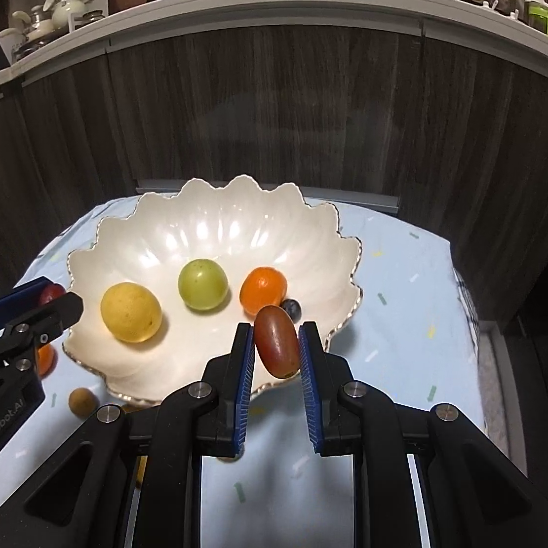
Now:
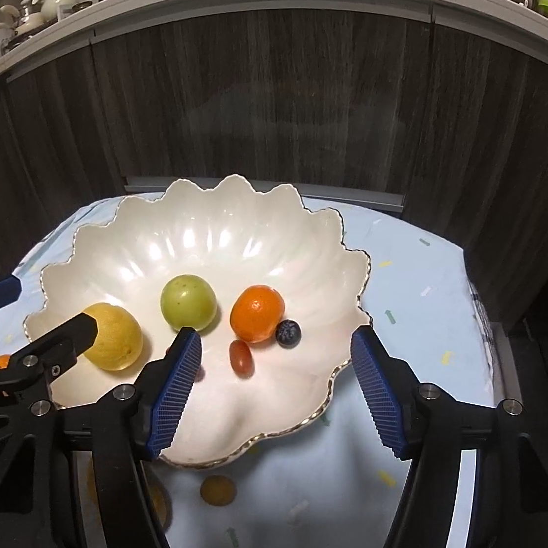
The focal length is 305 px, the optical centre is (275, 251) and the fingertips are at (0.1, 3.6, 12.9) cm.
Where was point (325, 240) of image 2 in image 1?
[323, 230]
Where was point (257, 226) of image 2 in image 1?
[263, 220]
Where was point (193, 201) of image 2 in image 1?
[206, 198]
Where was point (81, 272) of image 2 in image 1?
[105, 257]
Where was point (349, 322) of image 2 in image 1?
[343, 294]
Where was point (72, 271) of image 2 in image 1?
[97, 256]
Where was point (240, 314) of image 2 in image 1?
[249, 290]
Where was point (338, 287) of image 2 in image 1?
[334, 269]
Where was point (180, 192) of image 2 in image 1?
[194, 190]
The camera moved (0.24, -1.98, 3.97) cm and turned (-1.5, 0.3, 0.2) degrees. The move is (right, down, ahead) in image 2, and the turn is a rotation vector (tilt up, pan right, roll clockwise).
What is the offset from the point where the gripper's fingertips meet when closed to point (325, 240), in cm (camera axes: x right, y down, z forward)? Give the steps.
Match in image 1: (323, 230)
Lens distortion: small
With the camera's turn undone = (323, 230) rotated by (1.5, -0.3, -0.2) degrees = (321, 222)
Disparity in y = 222 - 240 = -18 px
Pixels from centre = 222 - 251 = -29 px
Depth = (focal length * move down - pixels from centre * move ahead) / disparity = (305 * (-1.98) - (-29) * 3.97) / (-18) = (-603.9 - (-115.13)) / (-18) = -488.77 / (-18) = 27.2 cm
Right of the camera = (x - centre x) * depth / focal length = (325 - 275) * 27.2 / 305 = 4.5 cm
Down from the camera = (y - centre y) * depth / focal length = (240 - 251) * 27.2 / 305 = -1.0 cm
From the fingertips = (right, down, depth) - fingertips = (4.5, -1.0, 27.2) - (0.1, 3.6, 12.9) = (4.4, -4.6, 14.3) cm
If I closed now, would that point be between the fingertips? no
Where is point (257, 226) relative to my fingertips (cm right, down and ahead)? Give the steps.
Match in image 1: (263, 220)
Lens distortion: small
With the camera's turn undone = (263, 220) rotated by (1.5, -0.3, -0.2) degrees = (261, 212)
Disparity in y = 212 - 226 = -14 px
Pixels from centre = 212 - 251 = -39 px
Depth = (focal length * move down - pixels from centre * move ahead) / disparity = (305 * (-1.98) - (-39) * 3.97) / (-14) = (-603.9 - (-154.83)) / (-14) = -449.07 / (-14) = 32.1 cm
Right of the camera = (x - centre x) * depth / focal length = (257 - 275) * 32.1 / 305 = -1.9 cm
Down from the camera = (y - centre y) * depth / focal length = (226 - 251) * 32.1 / 305 = -2.6 cm
From the fingertips = (right, down, depth) - fingertips = (-1.9, -2.6, 32.1) - (0.1, 3.6, 12.9) = (-2.0, -6.2, 19.2) cm
If I closed now, would that point be between the fingertips? no
